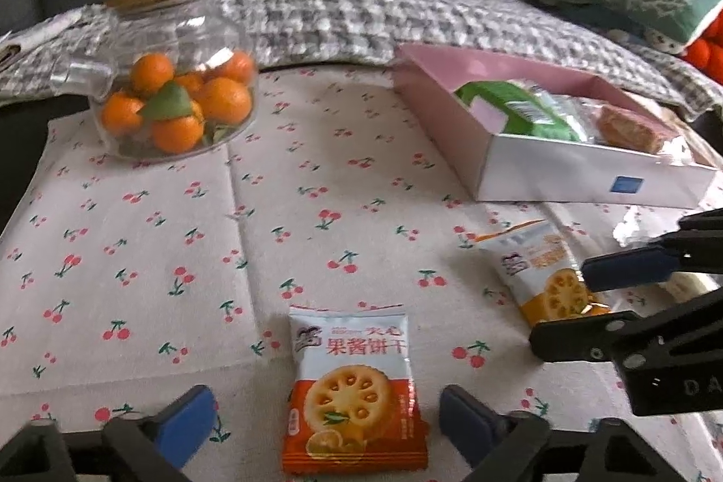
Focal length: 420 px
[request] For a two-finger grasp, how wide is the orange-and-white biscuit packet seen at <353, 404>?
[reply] Looks like 4.4 cm.
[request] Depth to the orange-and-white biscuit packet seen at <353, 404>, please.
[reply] About 14.4 cm from the camera.
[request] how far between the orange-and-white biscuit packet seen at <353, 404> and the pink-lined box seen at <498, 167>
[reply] The distance is about 16.0 cm.
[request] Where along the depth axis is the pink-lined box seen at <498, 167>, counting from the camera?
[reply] Roughly 21.8 cm from the viewpoint.
